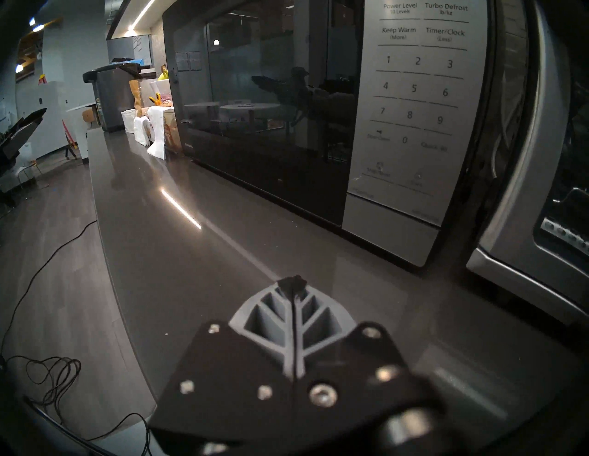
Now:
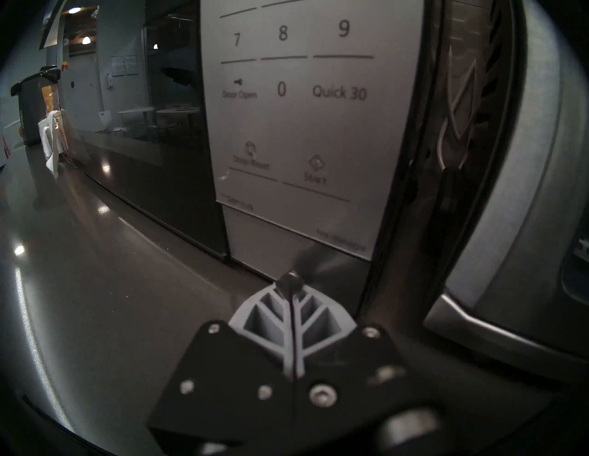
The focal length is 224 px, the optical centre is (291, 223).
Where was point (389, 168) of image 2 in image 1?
[453, 181]
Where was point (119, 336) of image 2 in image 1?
[283, 266]
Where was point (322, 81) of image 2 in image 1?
[426, 140]
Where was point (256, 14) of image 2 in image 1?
[395, 101]
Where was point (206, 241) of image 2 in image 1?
[328, 216]
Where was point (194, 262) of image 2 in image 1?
[315, 230]
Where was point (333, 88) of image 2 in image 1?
[431, 144]
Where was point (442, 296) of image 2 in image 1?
[476, 249]
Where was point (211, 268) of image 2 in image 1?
[327, 234]
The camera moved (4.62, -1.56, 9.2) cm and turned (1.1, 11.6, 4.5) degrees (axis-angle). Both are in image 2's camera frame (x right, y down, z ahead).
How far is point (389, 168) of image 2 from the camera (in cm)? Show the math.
Same point in image 1: (453, 181)
Lens distortion: too large to triangulate
Depth by eye ~ 6.4 cm
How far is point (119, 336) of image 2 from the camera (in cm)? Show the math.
Same point in image 1: (283, 266)
Lens distortion: too large to triangulate
Depth by eye ~ 10.2 cm
